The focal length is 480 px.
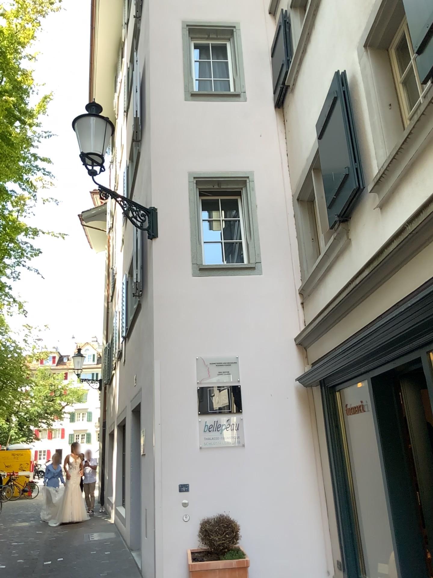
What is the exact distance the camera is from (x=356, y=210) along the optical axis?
402 centimetres

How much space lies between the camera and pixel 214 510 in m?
4.93

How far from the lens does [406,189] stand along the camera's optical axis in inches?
120

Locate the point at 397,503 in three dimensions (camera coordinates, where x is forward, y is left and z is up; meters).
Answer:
(3.78, -1.41, -1.69)

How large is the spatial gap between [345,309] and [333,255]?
0.62m

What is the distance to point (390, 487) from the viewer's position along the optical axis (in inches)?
152

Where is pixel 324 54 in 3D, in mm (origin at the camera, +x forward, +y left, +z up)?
(4711, -1051, 2280)

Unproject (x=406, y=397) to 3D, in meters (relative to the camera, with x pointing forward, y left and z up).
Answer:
(3.95, -1.55, -0.90)

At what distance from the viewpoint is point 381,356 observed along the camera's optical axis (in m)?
3.57

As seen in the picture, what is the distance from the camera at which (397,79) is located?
11.4 feet

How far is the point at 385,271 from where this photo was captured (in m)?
3.44

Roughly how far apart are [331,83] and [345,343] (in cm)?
225

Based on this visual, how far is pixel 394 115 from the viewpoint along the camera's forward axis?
3506 mm

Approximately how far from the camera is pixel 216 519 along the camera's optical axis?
4609mm
